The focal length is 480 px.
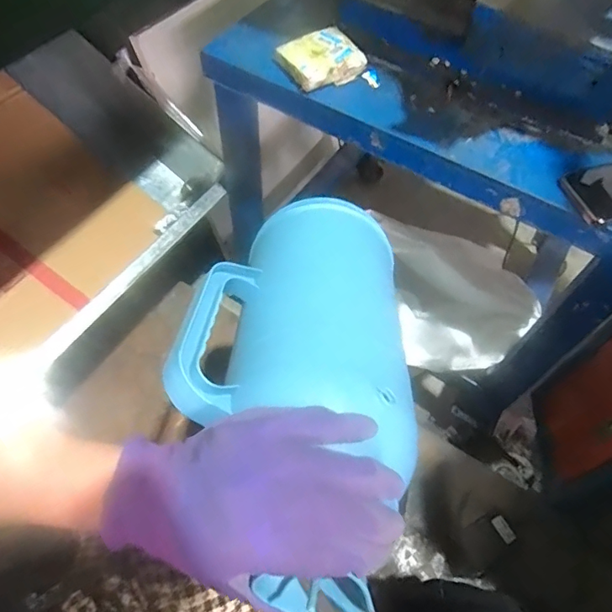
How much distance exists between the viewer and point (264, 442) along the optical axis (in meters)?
0.274

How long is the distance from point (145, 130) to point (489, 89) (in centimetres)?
87.3

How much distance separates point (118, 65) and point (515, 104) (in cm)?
65.7

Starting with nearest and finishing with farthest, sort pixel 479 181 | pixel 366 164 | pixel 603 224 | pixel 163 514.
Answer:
pixel 163 514 < pixel 603 224 < pixel 479 181 < pixel 366 164

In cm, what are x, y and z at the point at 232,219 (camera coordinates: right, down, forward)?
(-14.3, -16.7, 93.0)

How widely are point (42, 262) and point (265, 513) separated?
78.5cm

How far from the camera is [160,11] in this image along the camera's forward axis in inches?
30.95

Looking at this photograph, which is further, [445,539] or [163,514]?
[445,539]

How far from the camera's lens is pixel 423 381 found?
3.655ft

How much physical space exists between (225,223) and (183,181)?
0.643ft

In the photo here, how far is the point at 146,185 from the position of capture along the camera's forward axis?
3.327 ft

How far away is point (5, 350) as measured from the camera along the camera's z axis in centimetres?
85.3

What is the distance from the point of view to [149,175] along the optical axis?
3.346ft

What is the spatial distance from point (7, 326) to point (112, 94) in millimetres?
551

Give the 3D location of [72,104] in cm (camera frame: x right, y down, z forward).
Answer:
(-50.5, -43.6, 103.8)

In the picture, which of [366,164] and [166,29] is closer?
[166,29]

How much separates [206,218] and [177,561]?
0.718m

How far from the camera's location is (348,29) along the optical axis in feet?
2.213

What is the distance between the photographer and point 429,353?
0.773 m

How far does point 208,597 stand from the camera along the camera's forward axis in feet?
1.247

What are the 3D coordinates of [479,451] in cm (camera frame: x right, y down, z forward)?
(37.7, 31.7, 104.3)

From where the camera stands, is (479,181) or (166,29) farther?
(166,29)

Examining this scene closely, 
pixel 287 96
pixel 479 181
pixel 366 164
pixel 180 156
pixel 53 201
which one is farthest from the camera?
pixel 366 164
